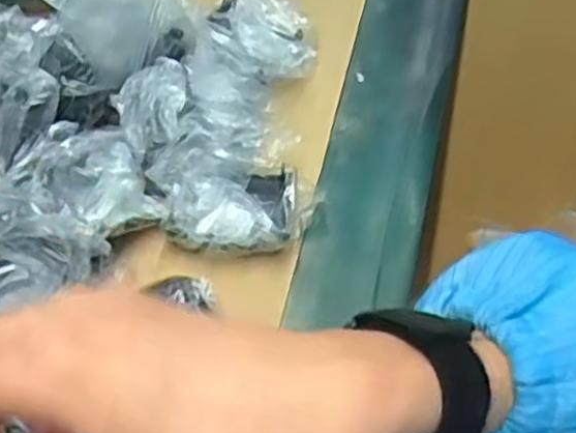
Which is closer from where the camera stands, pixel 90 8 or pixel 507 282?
pixel 507 282

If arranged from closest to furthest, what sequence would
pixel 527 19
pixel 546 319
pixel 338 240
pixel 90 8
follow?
pixel 546 319
pixel 90 8
pixel 338 240
pixel 527 19

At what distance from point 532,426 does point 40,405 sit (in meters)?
0.169

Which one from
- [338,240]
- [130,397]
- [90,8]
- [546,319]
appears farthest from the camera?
[338,240]

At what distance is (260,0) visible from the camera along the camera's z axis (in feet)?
1.568

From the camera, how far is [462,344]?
265 mm

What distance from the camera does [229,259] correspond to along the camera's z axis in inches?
16.43

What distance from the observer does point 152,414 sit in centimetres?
22.7

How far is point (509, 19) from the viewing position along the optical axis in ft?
2.404

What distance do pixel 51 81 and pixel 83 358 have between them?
8.59 inches

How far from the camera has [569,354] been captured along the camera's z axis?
0.274 metres

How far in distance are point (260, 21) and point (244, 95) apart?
8.2 cm

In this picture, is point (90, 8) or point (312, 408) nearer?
point (312, 408)

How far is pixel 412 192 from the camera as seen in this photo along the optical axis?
18.26 inches

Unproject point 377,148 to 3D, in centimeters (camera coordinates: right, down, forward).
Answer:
(5.7, -4.3, 48.1)

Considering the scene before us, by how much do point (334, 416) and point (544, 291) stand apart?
10.0cm

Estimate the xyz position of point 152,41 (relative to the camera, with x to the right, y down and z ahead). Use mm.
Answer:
(-81, -104, 444)

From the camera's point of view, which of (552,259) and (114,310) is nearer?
(114,310)

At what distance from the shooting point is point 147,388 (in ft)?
0.751

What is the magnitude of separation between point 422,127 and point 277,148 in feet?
0.376

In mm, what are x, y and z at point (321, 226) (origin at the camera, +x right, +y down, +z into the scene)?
(20, 6, 456)

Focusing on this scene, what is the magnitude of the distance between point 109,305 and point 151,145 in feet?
0.600

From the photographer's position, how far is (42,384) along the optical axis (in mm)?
226
